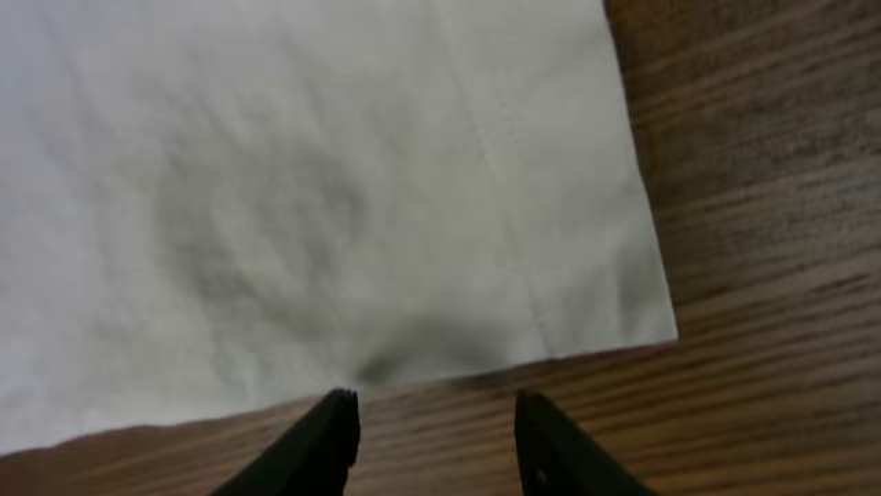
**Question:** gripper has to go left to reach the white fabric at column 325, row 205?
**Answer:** Yes.

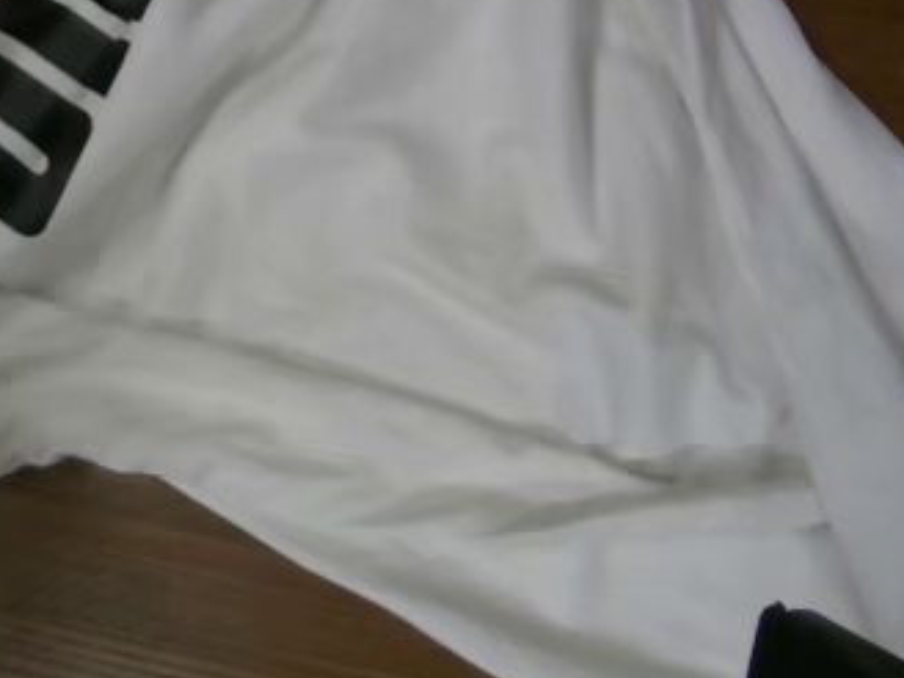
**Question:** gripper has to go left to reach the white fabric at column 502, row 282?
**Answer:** No.

